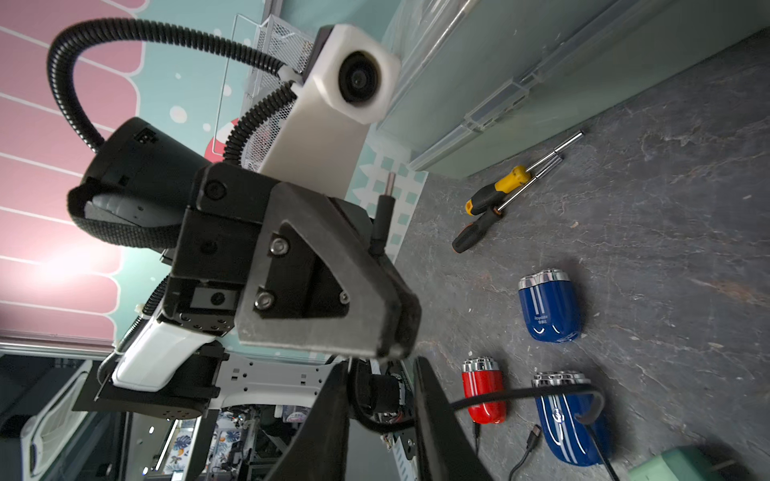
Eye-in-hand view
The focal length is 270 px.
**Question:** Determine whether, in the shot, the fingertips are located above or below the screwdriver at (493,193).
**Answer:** In the shot, the fingertips are below the screwdriver at (493,193).

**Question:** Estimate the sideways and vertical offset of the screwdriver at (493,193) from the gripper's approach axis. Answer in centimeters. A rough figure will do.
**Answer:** It's 17 cm to the right and 4 cm down.

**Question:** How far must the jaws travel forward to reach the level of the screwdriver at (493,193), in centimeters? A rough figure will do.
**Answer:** It's 33 cm.

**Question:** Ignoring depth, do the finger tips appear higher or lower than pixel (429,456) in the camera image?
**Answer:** The finger tips are higher in the camera image.

